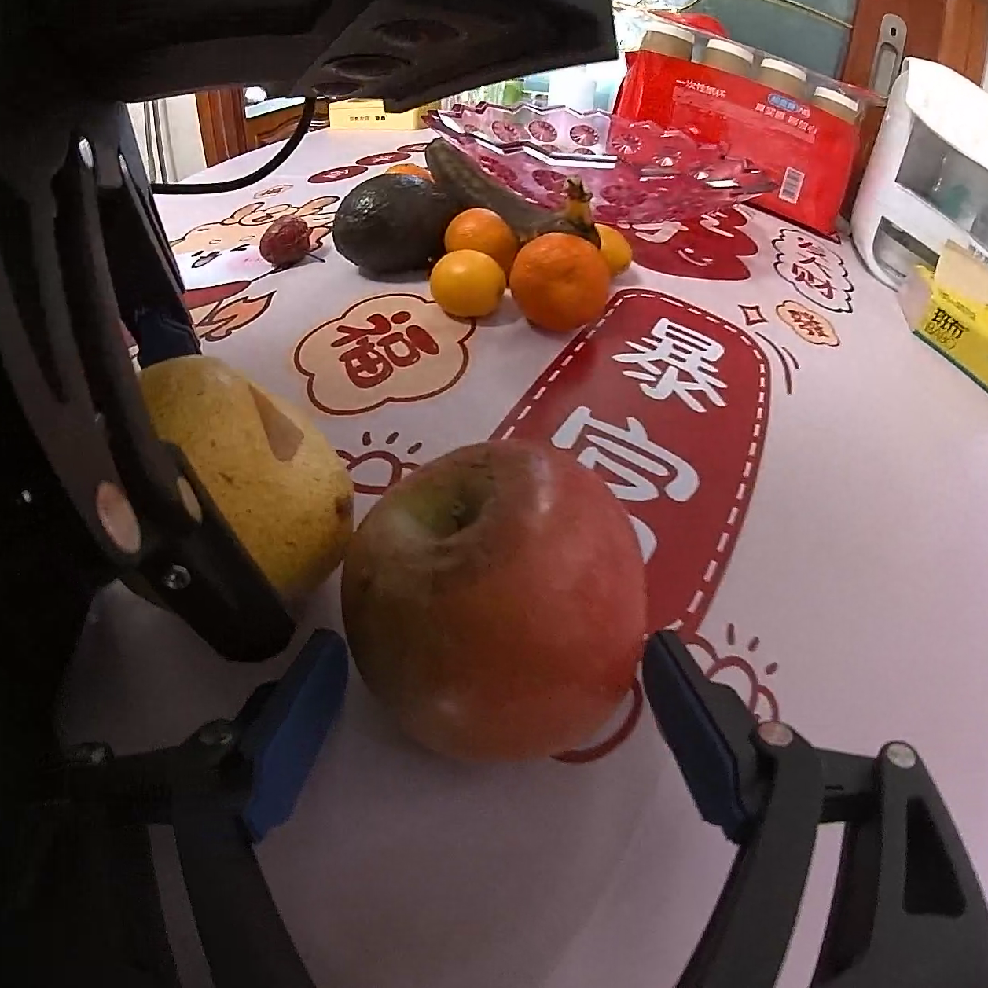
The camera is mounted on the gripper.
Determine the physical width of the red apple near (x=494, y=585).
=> 5.7 cm
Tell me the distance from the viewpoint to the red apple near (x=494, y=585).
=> 7.5 cm
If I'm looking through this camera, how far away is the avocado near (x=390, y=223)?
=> 20.6 cm
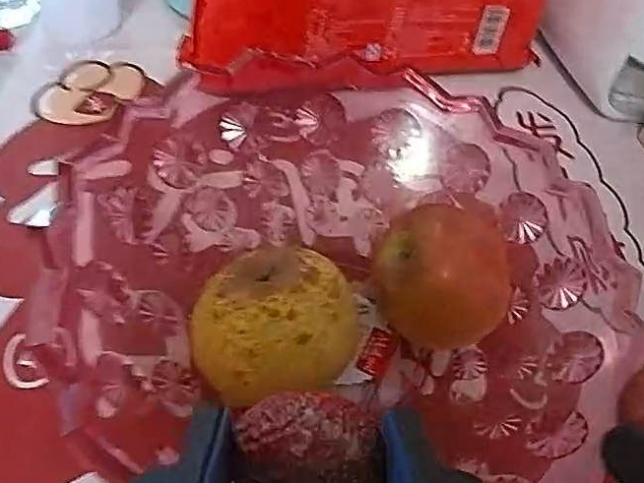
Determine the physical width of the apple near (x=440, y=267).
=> 6.4 cm
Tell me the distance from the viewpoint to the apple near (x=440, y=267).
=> 26.5 cm
